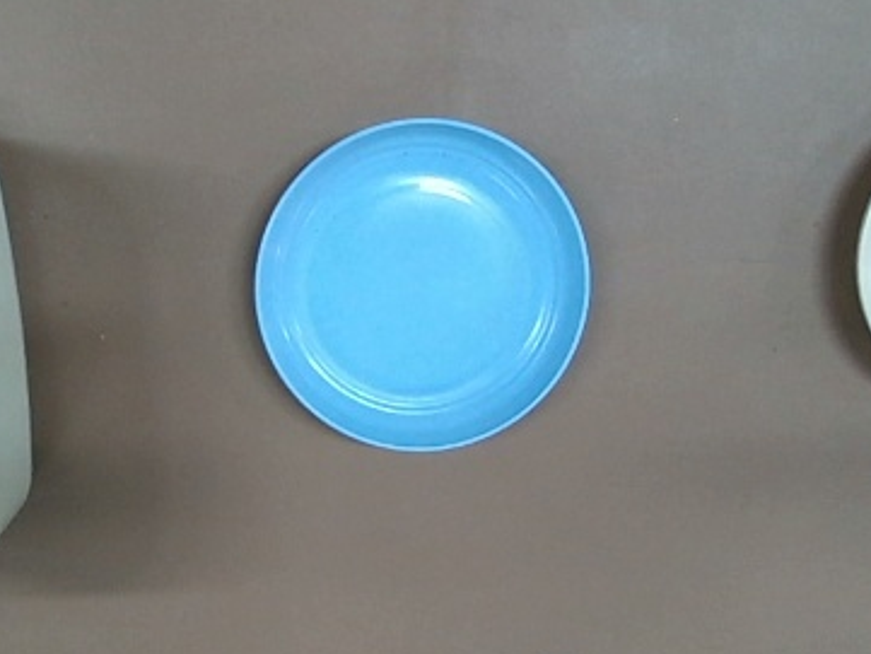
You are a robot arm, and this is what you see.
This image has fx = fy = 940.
- the blue plate width: 19.7 centimetres
